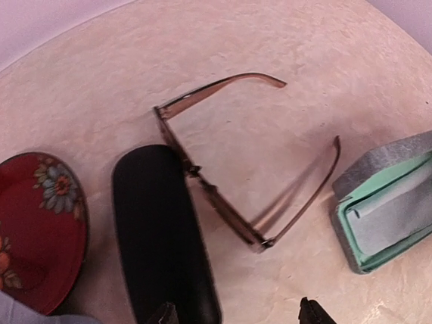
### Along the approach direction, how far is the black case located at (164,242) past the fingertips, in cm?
8 centimeters

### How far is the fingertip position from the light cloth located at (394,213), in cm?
21 centimeters

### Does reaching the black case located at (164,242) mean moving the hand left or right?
left

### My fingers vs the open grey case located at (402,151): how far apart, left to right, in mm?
right by 116 millimeters

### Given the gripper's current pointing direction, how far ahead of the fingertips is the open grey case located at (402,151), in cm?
9 centimeters

